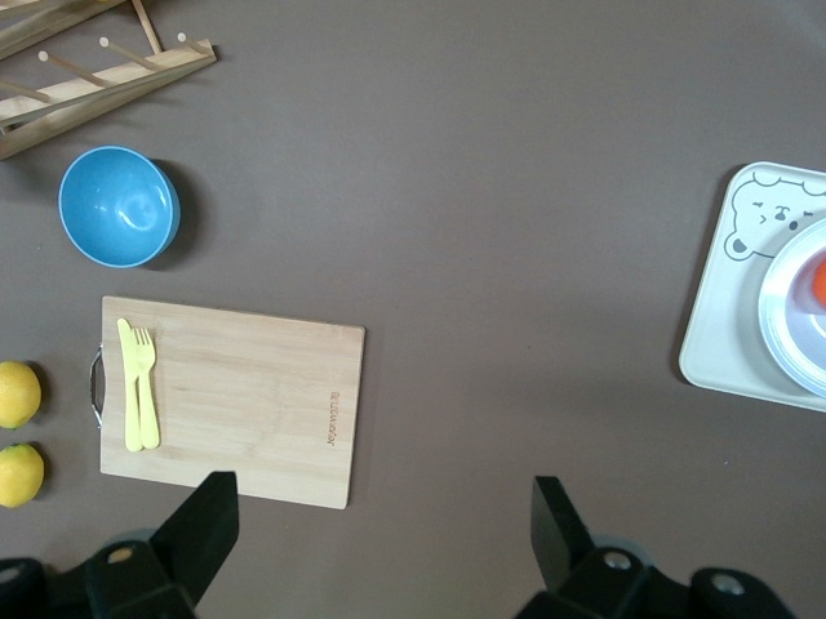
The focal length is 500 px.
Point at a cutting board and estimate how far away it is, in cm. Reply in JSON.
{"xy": [256, 392], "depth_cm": 62.5}
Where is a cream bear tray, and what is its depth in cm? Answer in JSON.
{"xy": [772, 200], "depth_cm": 57.0}
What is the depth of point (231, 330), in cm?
61.6
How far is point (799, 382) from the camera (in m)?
0.592
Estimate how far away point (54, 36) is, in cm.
58.9
